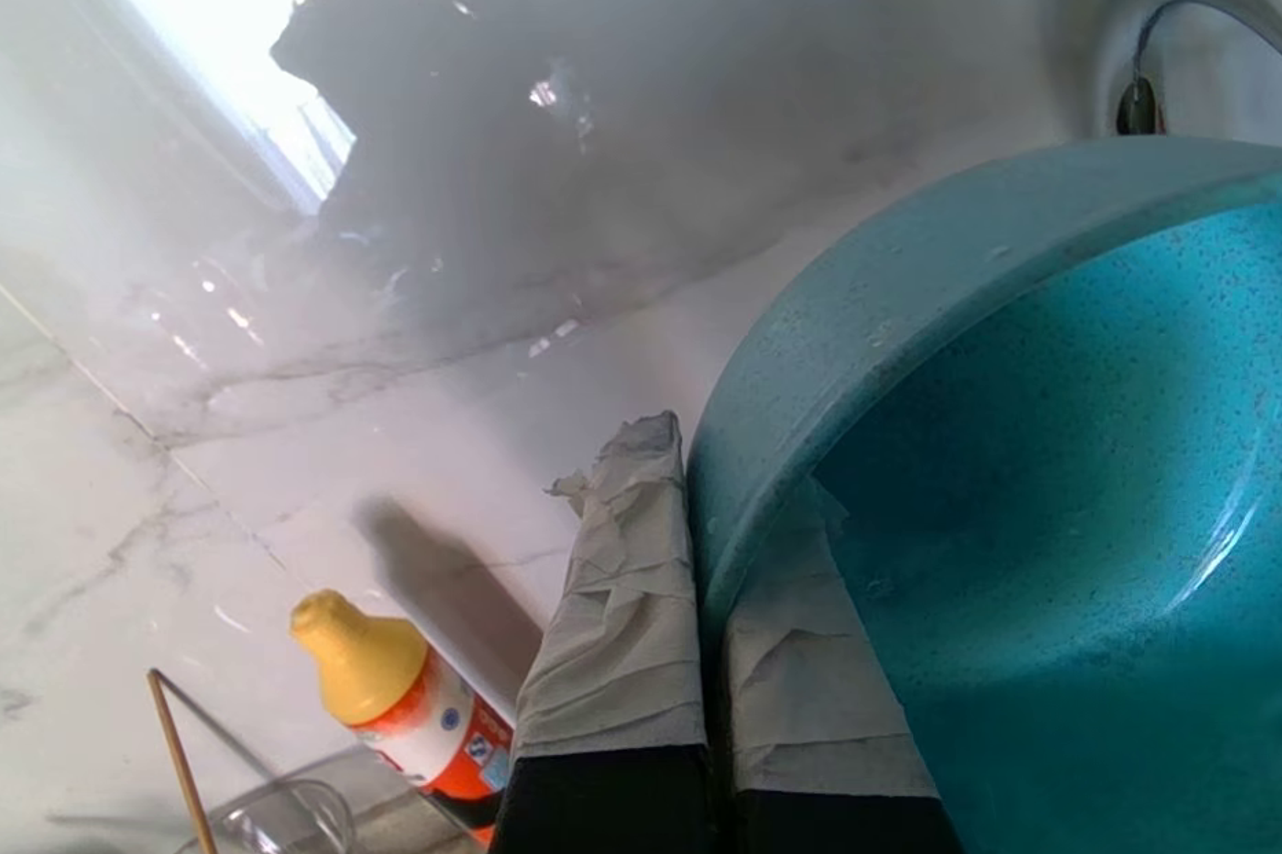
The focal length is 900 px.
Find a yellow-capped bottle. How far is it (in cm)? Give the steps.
Position in the image: (402, 713)
Edge pixels: (369, 747), (450, 666)
Apparent span = √((450 - 369)² + (747 - 666)²) = 115 px
Physical span ≈ 4.9 cm
Depth = focal length · physical span / apparent span = 900 · 4.9 / 115 = 38.3 cm
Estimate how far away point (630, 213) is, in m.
0.36
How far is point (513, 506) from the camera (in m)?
0.45
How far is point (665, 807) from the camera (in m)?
0.08
